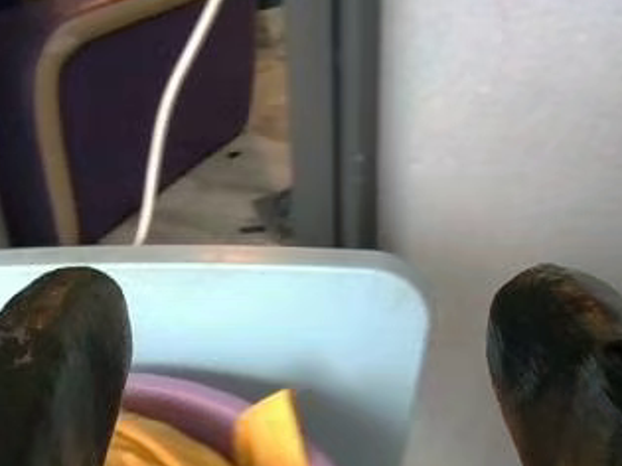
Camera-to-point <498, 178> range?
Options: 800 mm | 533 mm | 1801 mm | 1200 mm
800 mm
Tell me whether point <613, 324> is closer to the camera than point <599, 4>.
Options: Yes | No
Yes
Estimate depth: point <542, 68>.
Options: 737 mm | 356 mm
737 mm
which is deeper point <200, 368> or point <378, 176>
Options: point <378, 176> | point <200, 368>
point <378, 176>
